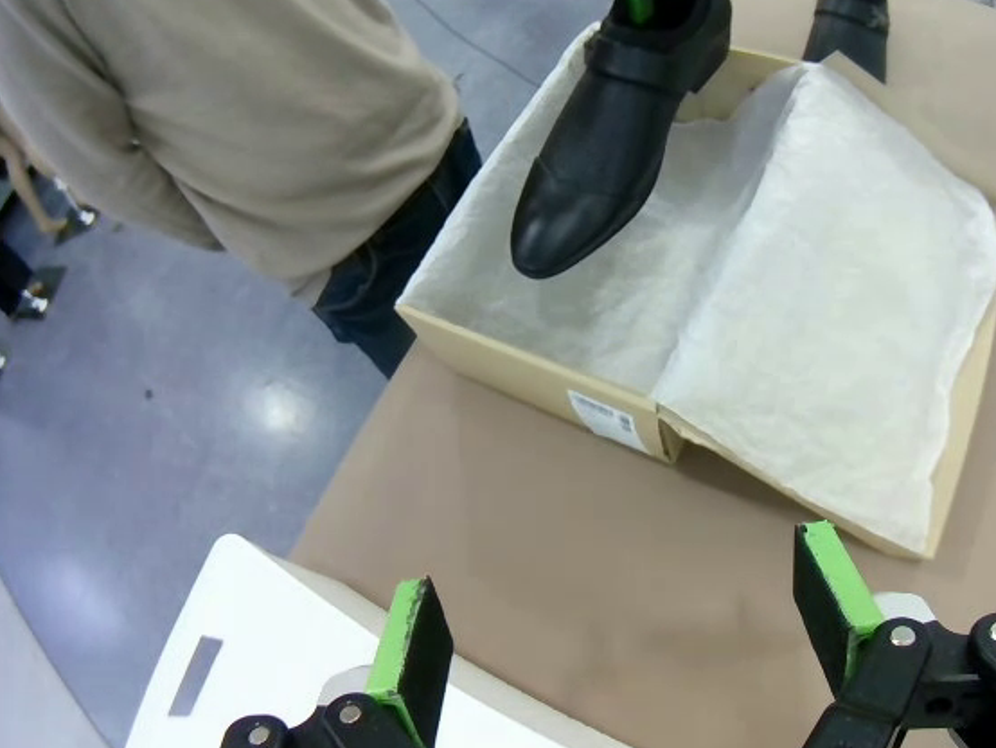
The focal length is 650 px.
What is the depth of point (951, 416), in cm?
43.2
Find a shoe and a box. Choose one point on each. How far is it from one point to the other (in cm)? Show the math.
Shoe: pixel (594, 171), depth ≈ 41.2 cm
Box: pixel (613, 410), depth ≈ 43.1 cm
Offset in the image plane ≈ 15.6 cm
Depth offset = 43.1 - 41.2 = 1.9 cm
Total distance = √(offset in the image plane² + depth offset²) = √(15.6² + 1.9²) = 15.7 cm
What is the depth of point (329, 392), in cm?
178.0
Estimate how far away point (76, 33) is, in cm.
39.3
